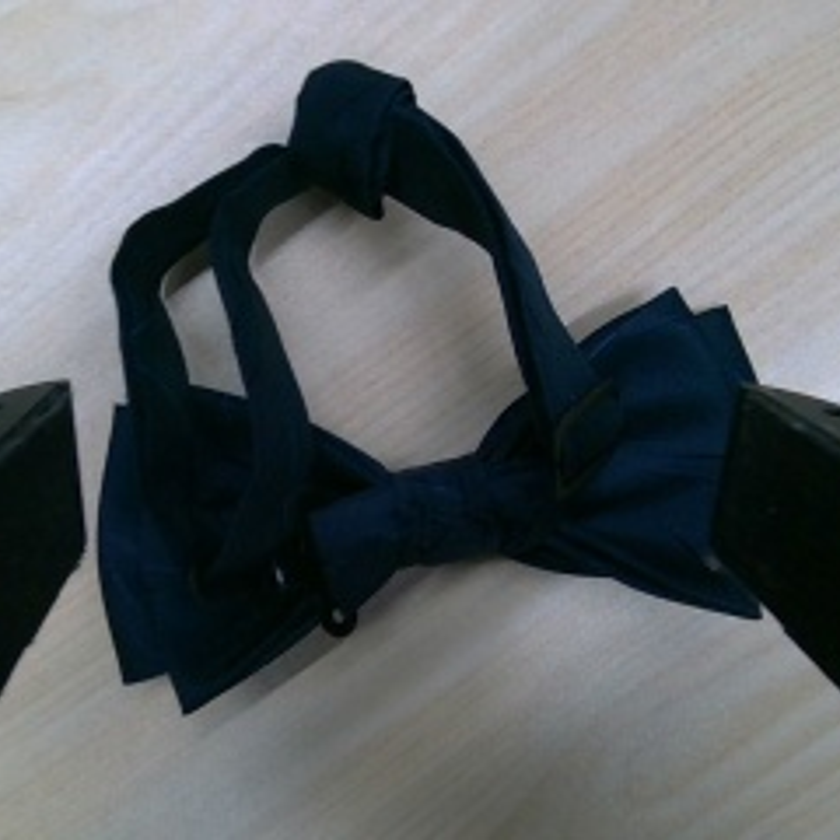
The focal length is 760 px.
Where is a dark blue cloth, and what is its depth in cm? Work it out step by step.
Position in the image: (260, 526)
Endpoints: (357, 64), (440, 561)
Size in pixels = sqrt((440 - 357)^2 + (561 - 64)^2) = 504 px
True size: about 8.0 cm
Depth = focal length * true size / size in pixels = 760 * 8.0 / 504 = 12.1 cm
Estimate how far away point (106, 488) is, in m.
0.13
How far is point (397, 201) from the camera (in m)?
0.13
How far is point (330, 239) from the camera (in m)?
0.14
